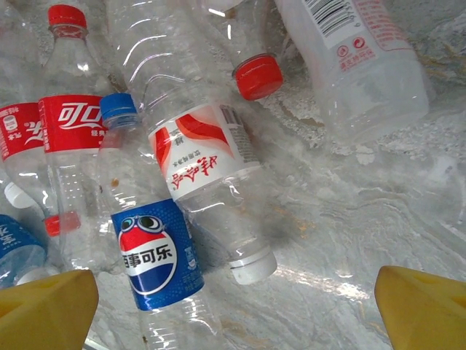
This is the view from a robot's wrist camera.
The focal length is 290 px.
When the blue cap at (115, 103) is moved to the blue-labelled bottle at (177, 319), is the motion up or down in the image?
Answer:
Down.
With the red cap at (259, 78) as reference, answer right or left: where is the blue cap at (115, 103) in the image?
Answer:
Left.
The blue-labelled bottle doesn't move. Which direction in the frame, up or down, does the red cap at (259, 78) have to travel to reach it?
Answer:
Down.
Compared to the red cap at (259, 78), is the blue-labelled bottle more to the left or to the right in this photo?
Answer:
Left.
